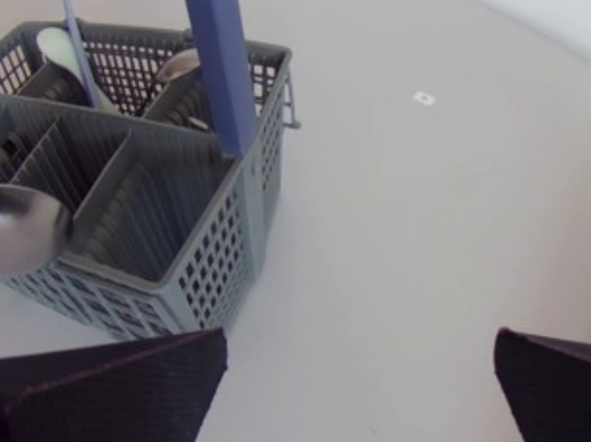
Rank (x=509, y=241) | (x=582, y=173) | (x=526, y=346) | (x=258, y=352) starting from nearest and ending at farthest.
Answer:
(x=526, y=346) → (x=258, y=352) → (x=509, y=241) → (x=582, y=173)

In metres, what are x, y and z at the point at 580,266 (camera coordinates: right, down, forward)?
(0.219, 0.035, 0.287)

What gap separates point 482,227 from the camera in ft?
1.004

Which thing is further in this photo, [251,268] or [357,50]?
[357,50]

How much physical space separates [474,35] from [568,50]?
148mm

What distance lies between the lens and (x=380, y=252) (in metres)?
0.293

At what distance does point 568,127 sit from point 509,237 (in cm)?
17.9

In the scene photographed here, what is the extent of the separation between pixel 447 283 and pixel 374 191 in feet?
0.291

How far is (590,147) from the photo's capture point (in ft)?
1.196

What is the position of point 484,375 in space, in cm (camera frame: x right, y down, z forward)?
(11.5, 9.8, 24.3)

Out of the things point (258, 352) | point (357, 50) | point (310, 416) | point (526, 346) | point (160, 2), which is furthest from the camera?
point (160, 2)

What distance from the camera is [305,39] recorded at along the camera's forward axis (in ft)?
1.429

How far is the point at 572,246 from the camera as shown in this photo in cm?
29.6

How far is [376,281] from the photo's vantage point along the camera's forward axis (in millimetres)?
281

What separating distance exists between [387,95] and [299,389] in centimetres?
27.2

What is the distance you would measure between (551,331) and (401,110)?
0.747 feet

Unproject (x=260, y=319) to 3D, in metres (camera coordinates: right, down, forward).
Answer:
(-0.022, 0.060, 0.265)

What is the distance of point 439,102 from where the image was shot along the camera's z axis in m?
0.385

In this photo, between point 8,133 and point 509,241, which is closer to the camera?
point 8,133

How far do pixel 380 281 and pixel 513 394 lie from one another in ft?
0.620

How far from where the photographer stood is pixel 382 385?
24.2cm

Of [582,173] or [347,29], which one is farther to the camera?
[347,29]

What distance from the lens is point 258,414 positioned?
23.2 centimetres
